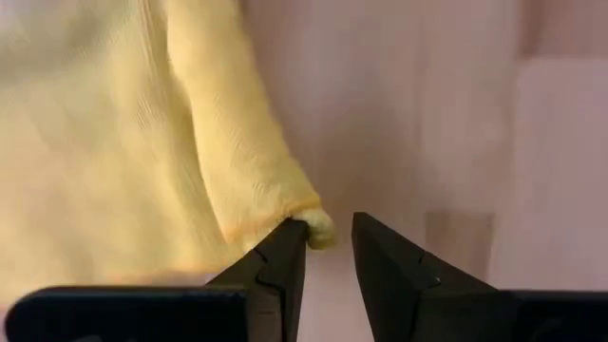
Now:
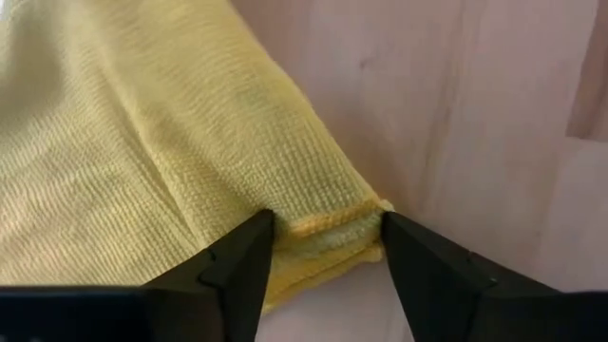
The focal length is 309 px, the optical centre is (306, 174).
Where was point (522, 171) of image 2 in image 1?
[491, 113]
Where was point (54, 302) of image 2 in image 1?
on the gripper
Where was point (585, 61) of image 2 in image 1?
[516, 36]
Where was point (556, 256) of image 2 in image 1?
[526, 167]
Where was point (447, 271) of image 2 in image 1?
on the gripper
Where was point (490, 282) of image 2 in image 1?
on the gripper
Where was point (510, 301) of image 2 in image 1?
on the gripper
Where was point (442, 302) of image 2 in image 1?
on the gripper
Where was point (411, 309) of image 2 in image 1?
on the gripper
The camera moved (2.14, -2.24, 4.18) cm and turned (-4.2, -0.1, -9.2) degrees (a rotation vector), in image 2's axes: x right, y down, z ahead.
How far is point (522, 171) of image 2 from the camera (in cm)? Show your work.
Same point in image 1: (491, 113)
Lens distortion: small
Without the rotation = (491, 113) rotated by (4.2, 0.1, 9.2) degrees = (504, 120)
Shift in y = 120 - 171 = -51 px
Pixels from centre = 120 - 174 = -54 px
Depth = (focal length * move down - pixels from centre * move ahead) / shift = (309 * (-2.24) - (-54) * 4.18) / (-51) = (-692.16 - (-225.72)) / (-51) = -466.44 / (-51) = 9.1 cm
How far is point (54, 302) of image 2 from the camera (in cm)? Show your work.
Same point in image 1: it moves with the camera, so can't triangulate
Estimated depth ≈ 3.4 cm
